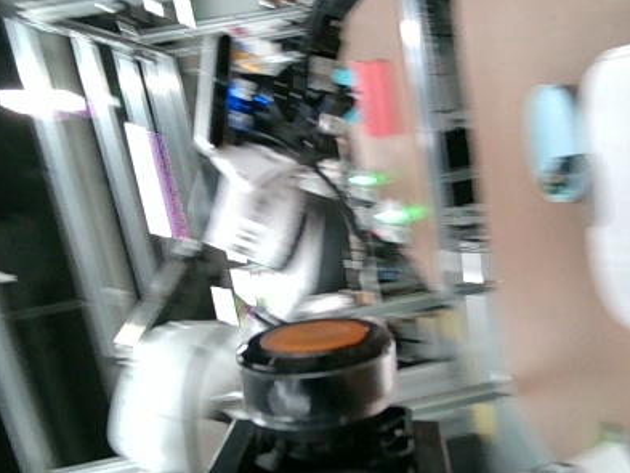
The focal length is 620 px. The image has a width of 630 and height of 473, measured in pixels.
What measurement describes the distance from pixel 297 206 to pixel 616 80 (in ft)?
0.933

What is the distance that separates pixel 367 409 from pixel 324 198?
0.453 meters

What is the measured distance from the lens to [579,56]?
0.824 m

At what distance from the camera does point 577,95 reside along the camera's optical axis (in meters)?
0.850

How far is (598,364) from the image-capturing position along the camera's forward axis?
3.099 feet

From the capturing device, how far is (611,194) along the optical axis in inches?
19.39

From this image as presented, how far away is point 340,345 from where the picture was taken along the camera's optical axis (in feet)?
0.440

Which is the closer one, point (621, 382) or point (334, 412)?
point (334, 412)

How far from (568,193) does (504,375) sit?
30.41 inches

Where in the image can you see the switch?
(319, 356)

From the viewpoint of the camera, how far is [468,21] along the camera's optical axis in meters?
1.297

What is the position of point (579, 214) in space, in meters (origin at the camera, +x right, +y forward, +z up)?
(0.410, 0.923, 0.035)

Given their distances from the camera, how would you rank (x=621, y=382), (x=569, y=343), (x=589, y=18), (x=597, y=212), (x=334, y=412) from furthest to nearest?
(x=569, y=343)
(x=621, y=382)
(x=589, y=18)
(x=597, y=212)
(x=334, y=412)

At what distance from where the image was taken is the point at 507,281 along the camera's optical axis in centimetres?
136.9

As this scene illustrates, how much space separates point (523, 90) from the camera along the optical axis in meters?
1.062

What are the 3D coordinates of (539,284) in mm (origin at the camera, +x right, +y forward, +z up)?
(431, 1154, -92)

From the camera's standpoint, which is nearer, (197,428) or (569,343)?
(197,428)

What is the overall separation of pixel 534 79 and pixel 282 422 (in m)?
0.996
